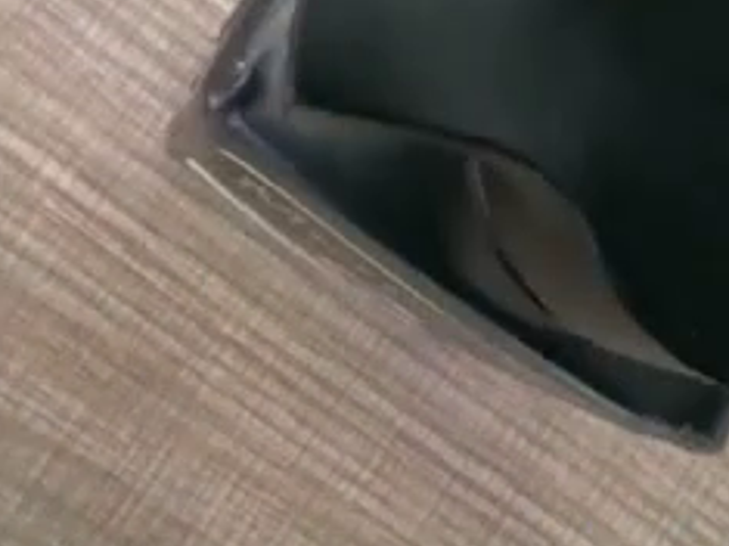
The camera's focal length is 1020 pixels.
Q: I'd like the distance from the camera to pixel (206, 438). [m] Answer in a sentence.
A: Pixel (206, 438) is at a depth of 0.183 m.
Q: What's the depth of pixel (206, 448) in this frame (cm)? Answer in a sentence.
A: Along the camera's viewing axis, pixel (206, 448) is 18.3 cm out.
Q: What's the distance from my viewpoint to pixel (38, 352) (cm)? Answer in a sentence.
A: Measured from the camera, pixel (38, 352) is 17.5 cm away.
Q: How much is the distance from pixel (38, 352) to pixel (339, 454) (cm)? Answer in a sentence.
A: The direct distance between pixel (38, 352) and pixel (339, 454) works out to 5.7 cm.
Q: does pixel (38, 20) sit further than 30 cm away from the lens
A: No.
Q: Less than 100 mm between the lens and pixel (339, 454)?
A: No.
